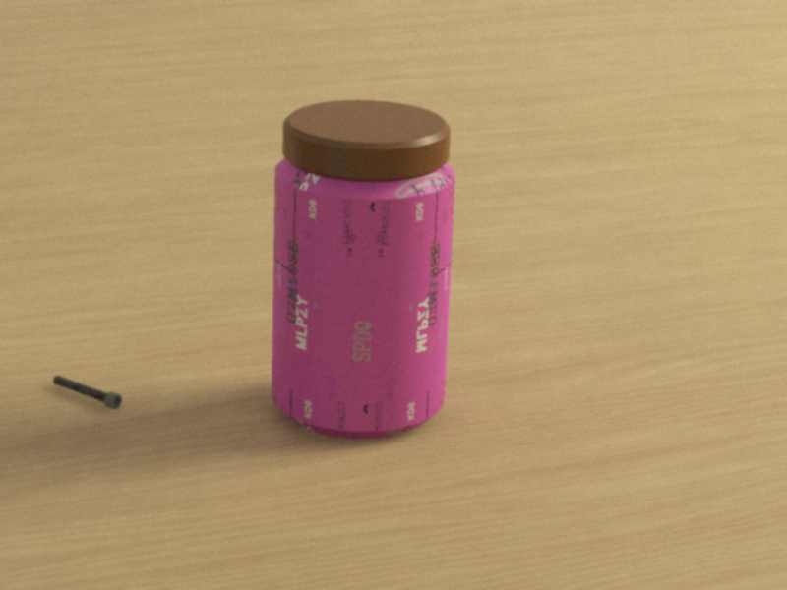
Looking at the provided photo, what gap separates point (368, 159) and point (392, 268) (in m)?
0.04

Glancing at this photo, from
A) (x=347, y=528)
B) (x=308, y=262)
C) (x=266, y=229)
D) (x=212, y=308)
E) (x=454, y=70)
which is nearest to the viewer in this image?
(x=347, y=528)

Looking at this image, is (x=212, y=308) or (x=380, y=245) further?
(x=212, y=308)

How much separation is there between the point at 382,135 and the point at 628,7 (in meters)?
0.82

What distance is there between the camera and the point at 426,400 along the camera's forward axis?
78.0cm

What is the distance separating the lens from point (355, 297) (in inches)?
29.61

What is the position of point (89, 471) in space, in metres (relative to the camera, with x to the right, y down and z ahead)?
(-0.111, 0.065, 0.744)

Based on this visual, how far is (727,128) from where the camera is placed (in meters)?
1.22

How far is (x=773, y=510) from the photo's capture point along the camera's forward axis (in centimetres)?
73.3

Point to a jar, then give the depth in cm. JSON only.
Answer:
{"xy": [362, 267], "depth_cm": 74.8}

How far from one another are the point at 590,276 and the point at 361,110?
0.22 metres

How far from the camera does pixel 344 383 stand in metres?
0.77

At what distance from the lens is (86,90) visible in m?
1.25

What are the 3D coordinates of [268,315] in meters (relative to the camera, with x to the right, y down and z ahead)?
(-0.056, 0.009, 0.899)

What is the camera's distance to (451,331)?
0.89 meters

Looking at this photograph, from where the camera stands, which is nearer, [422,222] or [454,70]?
[422,222]

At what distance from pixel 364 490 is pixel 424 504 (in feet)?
0.08

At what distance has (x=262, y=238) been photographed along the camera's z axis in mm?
996
